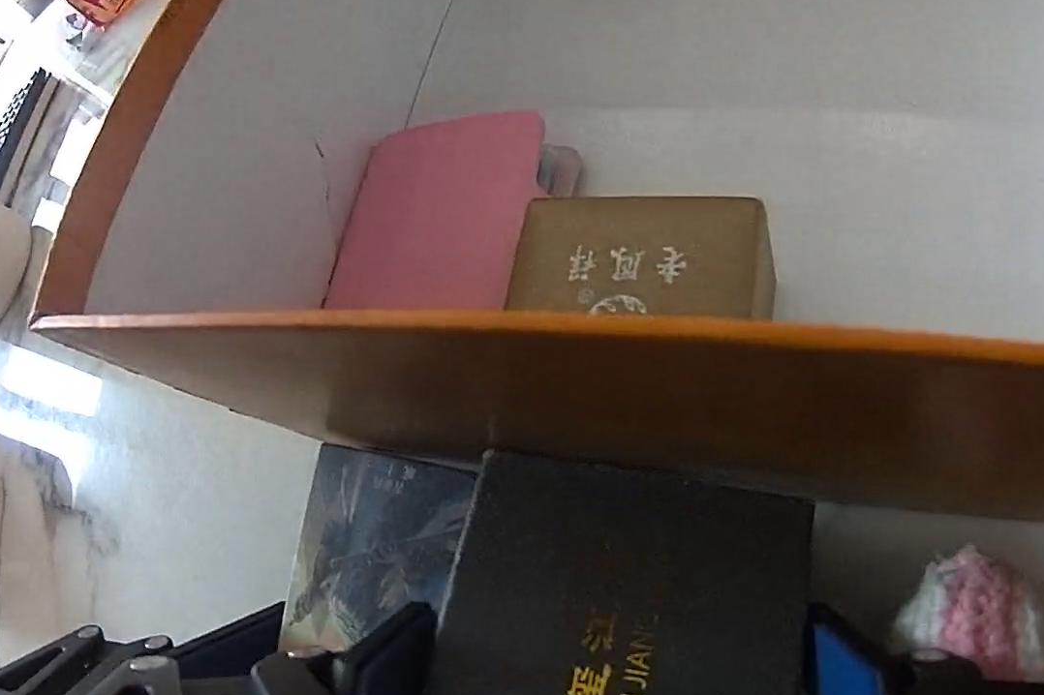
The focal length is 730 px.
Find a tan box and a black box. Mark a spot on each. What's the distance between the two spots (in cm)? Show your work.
Tan box: at (642, 258), depth ≈ 15.7 cm
Black box: at (632, 626), depth ≈ 12.8 cm
Offset across the image ≈ 7.4 cm
Depth offset = 15.7 - 12.8 = 2.9 cm
Distance = sqrt(offset across the image^2 + depth offset^2) = sqrt(7.4^2 + 2.9^2) = 7.9 cm
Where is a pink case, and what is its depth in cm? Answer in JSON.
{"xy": [439, 220], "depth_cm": 20.6}
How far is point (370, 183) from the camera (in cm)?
22.0
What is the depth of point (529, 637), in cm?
12.9
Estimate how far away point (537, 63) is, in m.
0.238
